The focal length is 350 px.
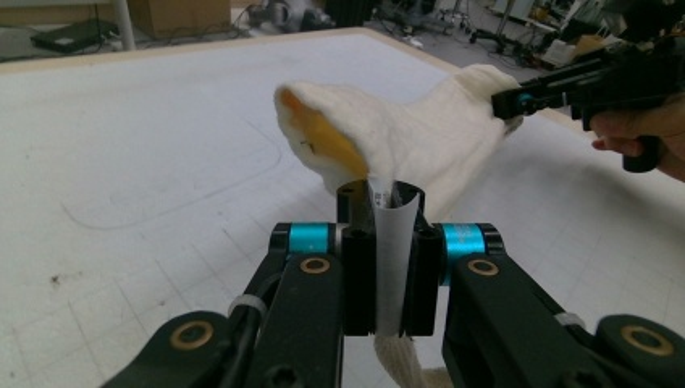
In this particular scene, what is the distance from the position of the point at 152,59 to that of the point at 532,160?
40.7 cm

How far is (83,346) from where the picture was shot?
14.7cm

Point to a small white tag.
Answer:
(391,243)

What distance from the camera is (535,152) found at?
35.9 centimetres

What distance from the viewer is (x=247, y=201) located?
0.759 ft

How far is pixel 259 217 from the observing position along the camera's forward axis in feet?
0.72

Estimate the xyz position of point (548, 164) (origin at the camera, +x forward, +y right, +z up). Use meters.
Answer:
(0.345, 0.206, 0.028)

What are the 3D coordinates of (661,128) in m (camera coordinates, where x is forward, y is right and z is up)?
(0.268, 0.247, 0.049)

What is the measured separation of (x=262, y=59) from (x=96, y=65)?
0.17 m

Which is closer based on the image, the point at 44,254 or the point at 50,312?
the point at 50,312

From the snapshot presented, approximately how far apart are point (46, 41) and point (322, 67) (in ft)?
6.61

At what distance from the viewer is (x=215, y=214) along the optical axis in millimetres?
217

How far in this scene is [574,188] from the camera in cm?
31.8

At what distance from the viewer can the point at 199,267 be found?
186 mm

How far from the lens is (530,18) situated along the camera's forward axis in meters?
3.49

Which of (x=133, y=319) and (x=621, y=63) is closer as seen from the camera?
(x=133, y=319)

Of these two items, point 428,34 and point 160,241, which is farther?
point 428,34

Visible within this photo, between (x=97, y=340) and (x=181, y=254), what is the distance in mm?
54
